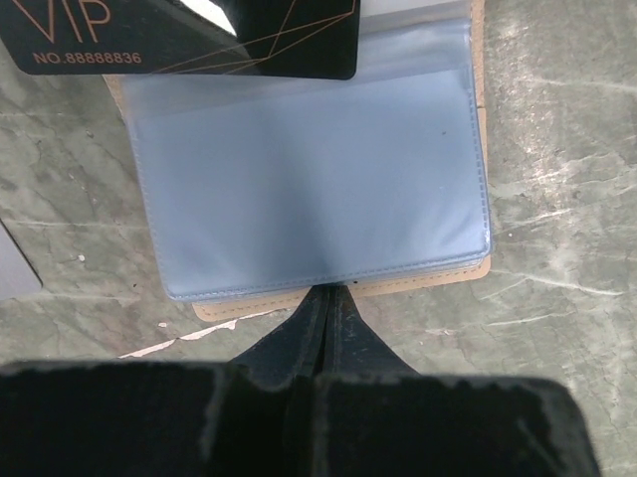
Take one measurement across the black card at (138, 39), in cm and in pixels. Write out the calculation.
True span ≈ 8.4 cm
Opposite edges: (2, 39), (357, 39)
Span in pixels = 357 − 2 = 355 px
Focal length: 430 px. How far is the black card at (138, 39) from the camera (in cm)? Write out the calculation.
Depth = focal length × true span / span in pixels = 430 × 8.4 / 355 = 10.2 cm
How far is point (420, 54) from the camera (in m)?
0.113
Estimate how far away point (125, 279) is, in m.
0.151
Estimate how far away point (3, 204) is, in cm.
13.8
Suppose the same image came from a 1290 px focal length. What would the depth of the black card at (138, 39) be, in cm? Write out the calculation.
Depth = focal length × true span / span in pixels = 1290 × 8.4 / 355 = 30.5 cm
